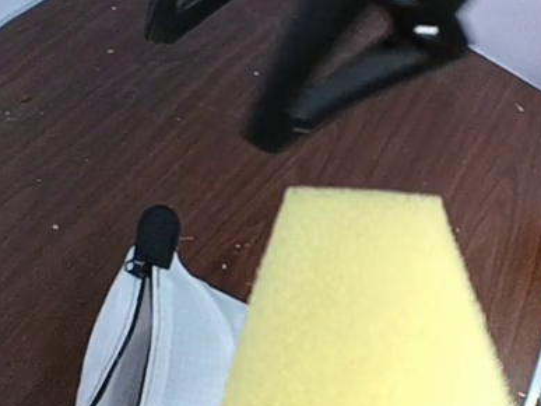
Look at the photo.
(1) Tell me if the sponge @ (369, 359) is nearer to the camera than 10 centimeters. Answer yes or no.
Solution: Yes.
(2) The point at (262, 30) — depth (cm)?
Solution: 55.1 centimeters.
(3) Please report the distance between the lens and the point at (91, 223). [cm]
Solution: 38.9 centimeters.
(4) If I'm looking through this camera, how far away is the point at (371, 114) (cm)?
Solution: 49.2 centimeters.
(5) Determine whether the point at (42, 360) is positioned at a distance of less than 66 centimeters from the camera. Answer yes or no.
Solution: Yes.
